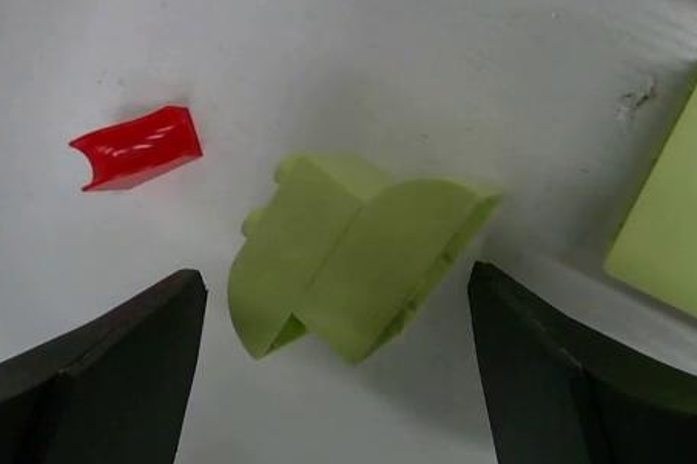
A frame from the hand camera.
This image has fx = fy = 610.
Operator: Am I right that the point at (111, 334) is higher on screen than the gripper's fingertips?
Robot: No.
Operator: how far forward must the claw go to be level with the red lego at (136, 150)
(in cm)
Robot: 4.5 cm.
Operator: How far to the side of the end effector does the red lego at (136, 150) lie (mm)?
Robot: Left: 59 mm.
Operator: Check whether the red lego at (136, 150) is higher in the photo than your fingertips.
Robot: Yes.
